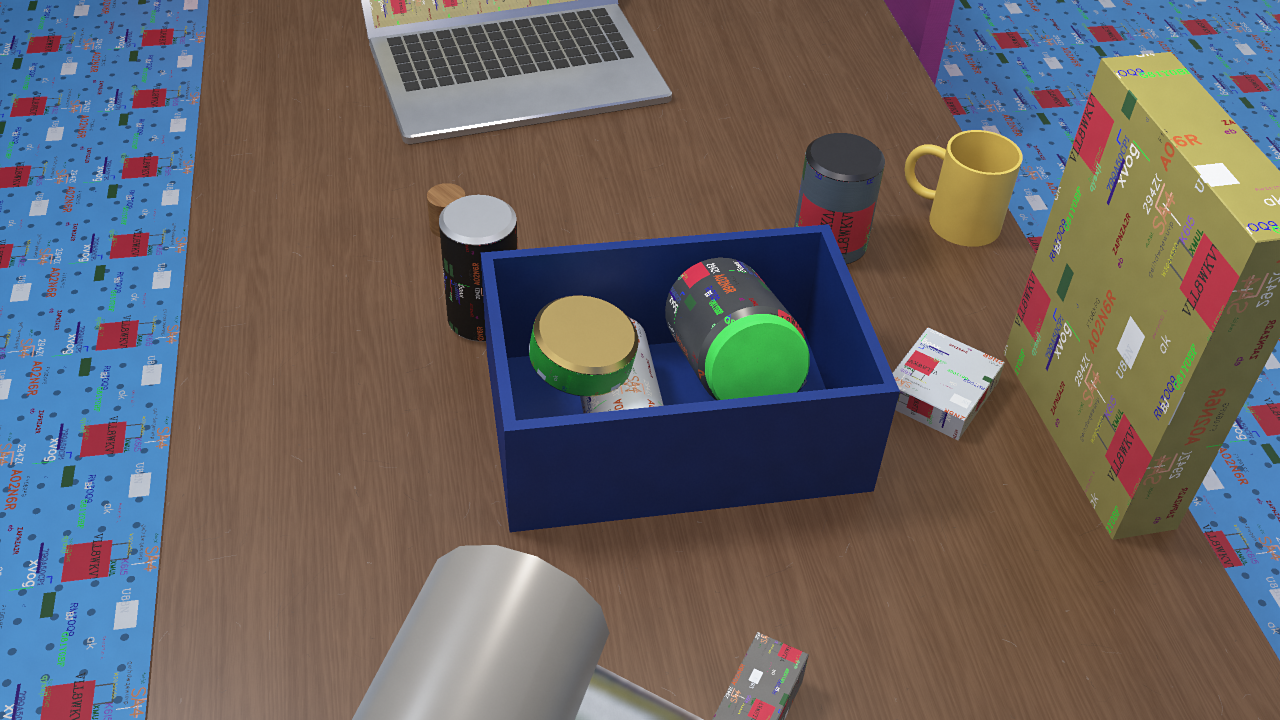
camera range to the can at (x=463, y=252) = 1.11 m
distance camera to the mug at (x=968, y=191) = 1.26 m
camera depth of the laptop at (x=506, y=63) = 1.48 m
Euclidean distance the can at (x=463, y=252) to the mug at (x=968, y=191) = 0.50 m
